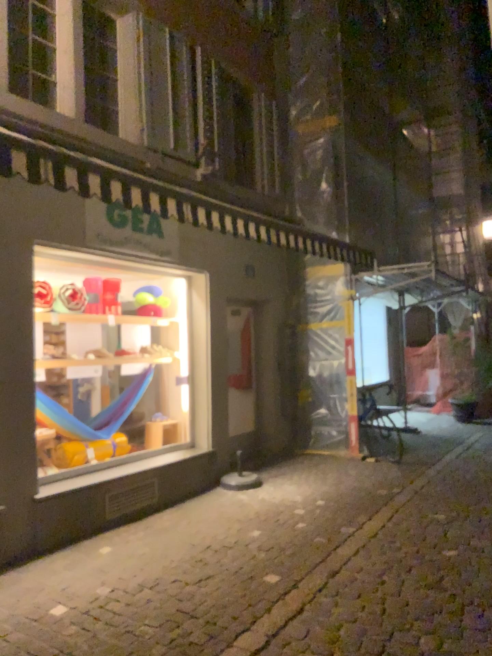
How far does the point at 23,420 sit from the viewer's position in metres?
4.23

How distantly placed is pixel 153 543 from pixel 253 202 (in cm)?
293

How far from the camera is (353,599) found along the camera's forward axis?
3.42m

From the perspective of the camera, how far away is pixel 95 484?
4703 mm

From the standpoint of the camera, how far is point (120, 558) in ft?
13.4

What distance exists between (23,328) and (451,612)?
352 centimetres

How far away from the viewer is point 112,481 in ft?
15.9

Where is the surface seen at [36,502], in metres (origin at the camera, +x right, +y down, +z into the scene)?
(-1.61, 1.39, 4.24)

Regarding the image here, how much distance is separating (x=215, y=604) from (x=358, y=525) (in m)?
1.72

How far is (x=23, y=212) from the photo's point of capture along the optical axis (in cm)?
435

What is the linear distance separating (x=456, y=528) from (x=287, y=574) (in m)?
1.59

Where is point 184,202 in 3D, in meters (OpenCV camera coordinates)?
(-0.44, -0.86, 4.01)

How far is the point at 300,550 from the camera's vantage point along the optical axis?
13.7 feet

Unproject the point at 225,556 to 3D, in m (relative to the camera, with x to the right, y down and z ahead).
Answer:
(-0.14, 1.75, 4.10)

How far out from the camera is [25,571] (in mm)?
3883

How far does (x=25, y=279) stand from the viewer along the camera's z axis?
14.1ft
